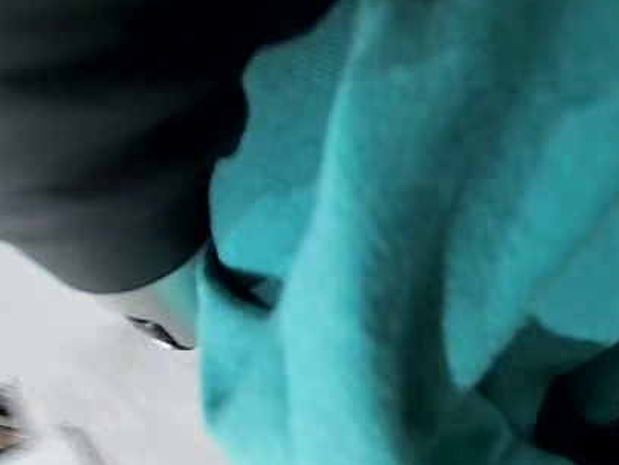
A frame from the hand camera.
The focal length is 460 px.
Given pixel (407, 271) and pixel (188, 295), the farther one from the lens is pixel (188, 295).
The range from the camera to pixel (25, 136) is 2.6 in.
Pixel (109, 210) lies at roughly 3.2 in from the camera.
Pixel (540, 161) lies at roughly 2.6 in from the camera.
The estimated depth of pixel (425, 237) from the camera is 2.6 in.
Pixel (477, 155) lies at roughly 2.6 in from the camera.
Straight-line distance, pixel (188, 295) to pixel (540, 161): 3.0 in.
